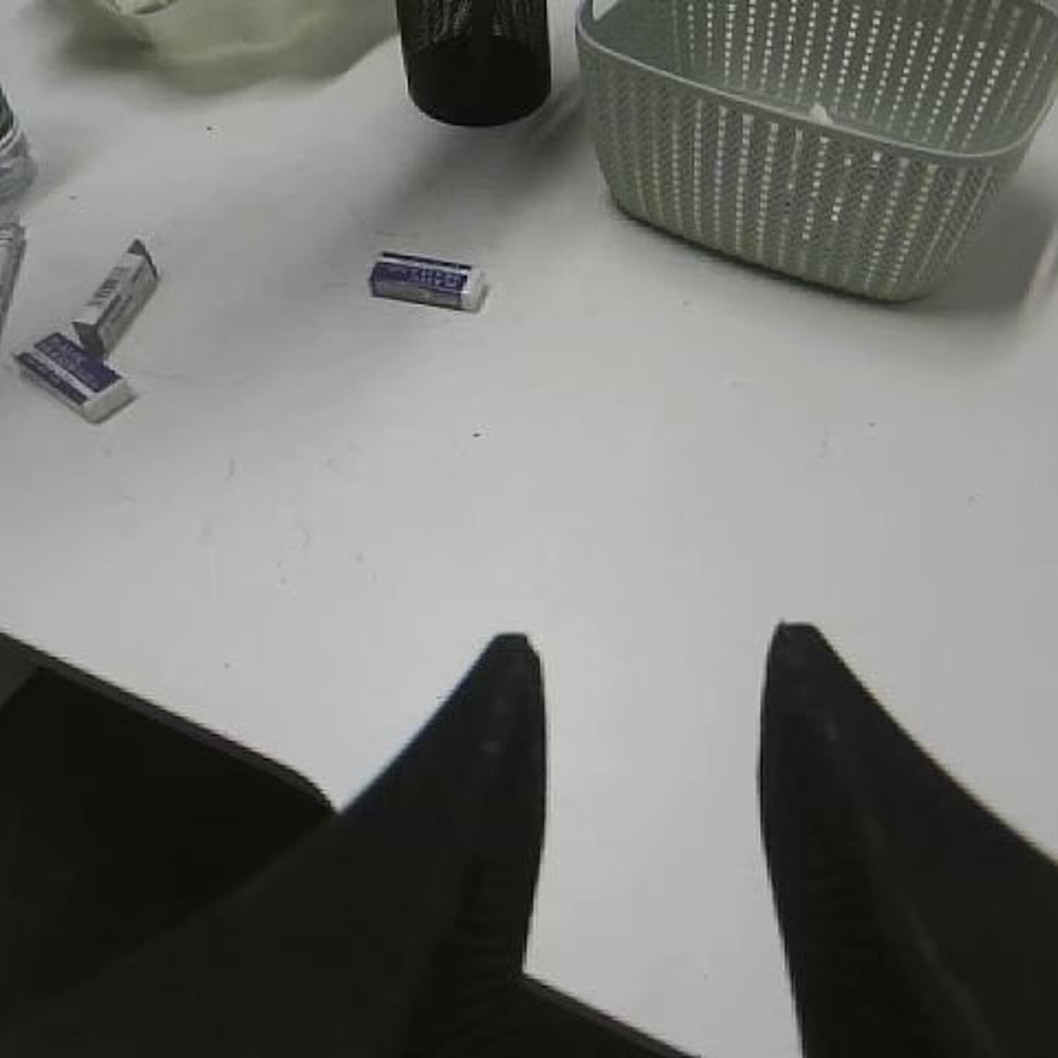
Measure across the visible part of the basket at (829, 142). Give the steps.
Actual size ≈ 18.8 cm
Edge pixels: (598, 150), (1026, 150)
Size in pixels = 1026 − 598 = 428 px
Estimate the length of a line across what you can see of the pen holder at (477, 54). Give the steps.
Actual size ≈ 7.4 cm
Edge pixels: (406, 62), (549, 62)
Size in pixels = 549 − 406 = 143 px
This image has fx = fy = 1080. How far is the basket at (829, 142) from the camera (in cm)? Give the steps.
Depth = focal length × actual size / size in pixels = 1080 × 18.8 / 428 = 47.4 cm
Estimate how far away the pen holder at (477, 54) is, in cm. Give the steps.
Depth = focal length × actual size / size in pixels = 1080 × 7.4 / 143 = 55.9 cm
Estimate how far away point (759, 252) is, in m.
0.49
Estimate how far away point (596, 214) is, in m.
0.53
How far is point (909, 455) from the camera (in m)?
0.44
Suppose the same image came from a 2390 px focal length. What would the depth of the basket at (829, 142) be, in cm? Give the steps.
Depth = focal length × actual size / size in pixels = 2390 × 18.8 / 428 = 105.0 cm
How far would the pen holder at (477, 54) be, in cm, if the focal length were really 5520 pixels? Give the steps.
Depth = focal length × actual size / size in pixels = 5520 × 7.4 / 143 = 285.7 cm
